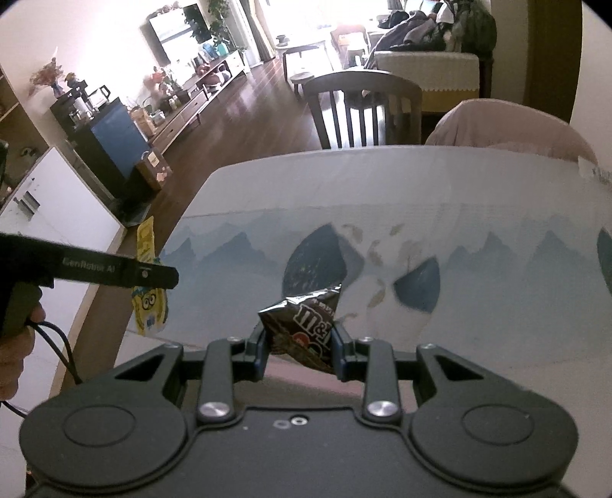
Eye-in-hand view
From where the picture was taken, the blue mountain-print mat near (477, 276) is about 0.37 m away.
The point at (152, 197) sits 2.24 m from the camera.
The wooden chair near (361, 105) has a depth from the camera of 1.96 m.
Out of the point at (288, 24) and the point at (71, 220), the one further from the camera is the point at (288, 24).
